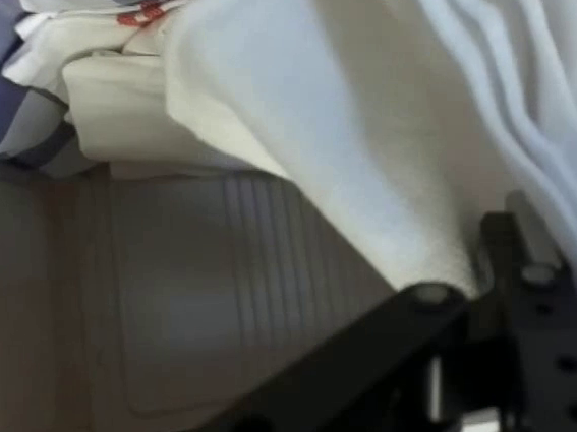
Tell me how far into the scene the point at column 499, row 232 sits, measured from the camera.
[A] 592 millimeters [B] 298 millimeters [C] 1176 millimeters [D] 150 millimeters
D
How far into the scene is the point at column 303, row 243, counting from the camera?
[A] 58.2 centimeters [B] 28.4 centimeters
A
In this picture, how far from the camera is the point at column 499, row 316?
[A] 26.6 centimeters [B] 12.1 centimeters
B
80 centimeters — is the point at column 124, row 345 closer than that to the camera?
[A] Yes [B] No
A
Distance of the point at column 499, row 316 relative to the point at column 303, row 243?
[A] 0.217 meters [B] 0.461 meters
B
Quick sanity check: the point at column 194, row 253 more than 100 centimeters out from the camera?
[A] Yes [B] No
B
